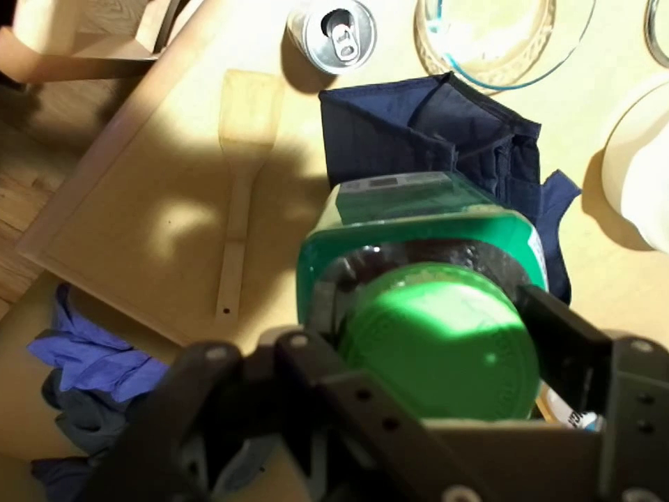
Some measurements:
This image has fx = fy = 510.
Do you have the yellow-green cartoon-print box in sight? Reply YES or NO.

NO

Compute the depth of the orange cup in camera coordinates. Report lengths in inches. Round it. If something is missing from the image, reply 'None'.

None

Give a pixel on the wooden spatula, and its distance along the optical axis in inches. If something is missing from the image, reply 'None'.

(240, 188), 22 in

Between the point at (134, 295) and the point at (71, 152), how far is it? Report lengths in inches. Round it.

35

